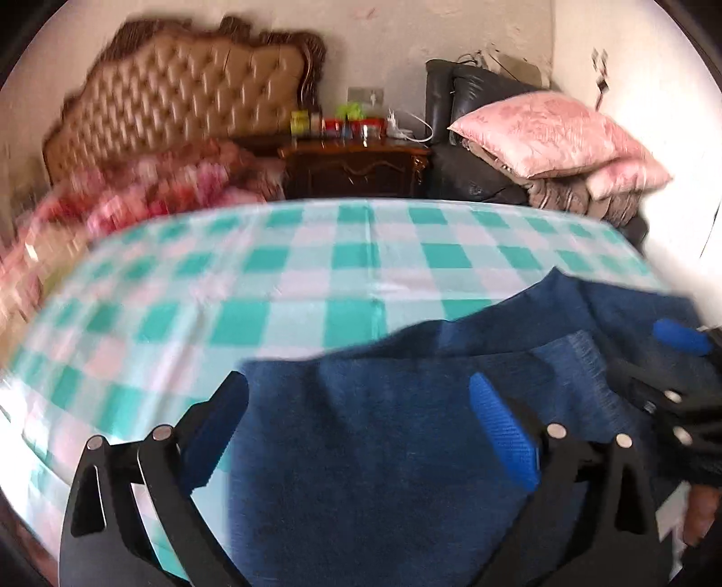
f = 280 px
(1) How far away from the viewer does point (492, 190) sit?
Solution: 629 mm
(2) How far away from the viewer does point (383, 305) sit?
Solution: 275 mm
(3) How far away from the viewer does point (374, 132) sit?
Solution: 1015 mm
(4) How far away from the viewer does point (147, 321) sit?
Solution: 259 mm
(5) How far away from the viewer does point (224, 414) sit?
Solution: 84 mm
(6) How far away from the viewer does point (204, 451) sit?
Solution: 67 mm
